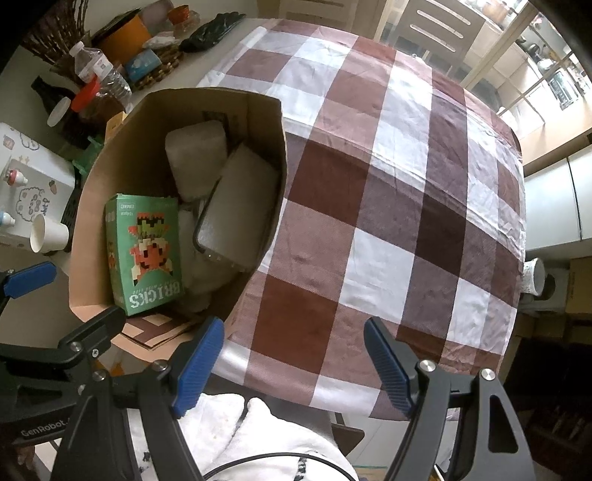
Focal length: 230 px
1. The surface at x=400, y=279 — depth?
12 inches.
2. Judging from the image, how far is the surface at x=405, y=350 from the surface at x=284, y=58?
19 inches.
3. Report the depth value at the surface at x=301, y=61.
13 inches.
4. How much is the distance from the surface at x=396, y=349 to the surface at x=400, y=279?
10 inches.
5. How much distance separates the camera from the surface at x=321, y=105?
13 inches.
